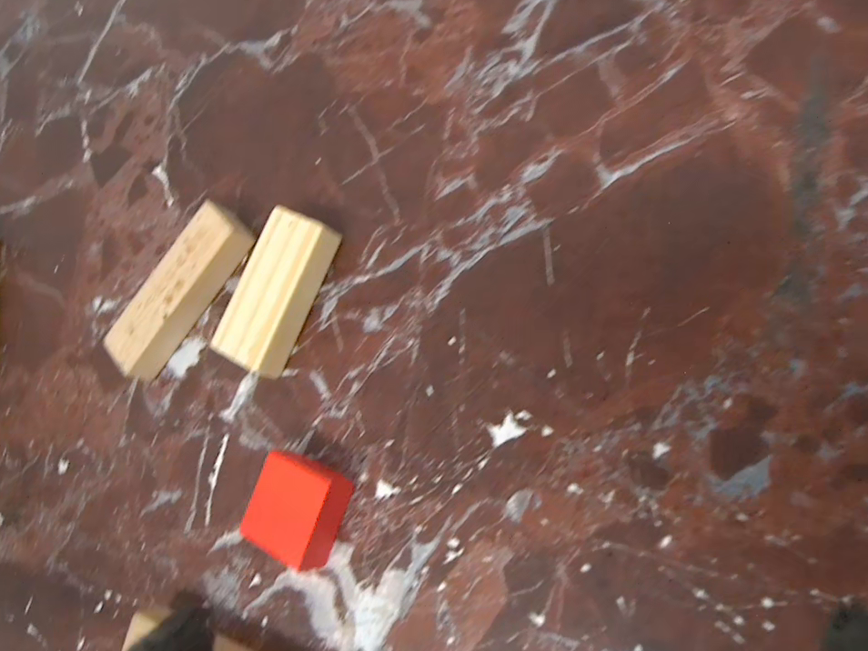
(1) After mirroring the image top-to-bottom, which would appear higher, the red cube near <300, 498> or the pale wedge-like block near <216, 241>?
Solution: the red cube
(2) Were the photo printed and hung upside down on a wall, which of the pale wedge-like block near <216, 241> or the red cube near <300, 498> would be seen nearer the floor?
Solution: the pale wedge-like block
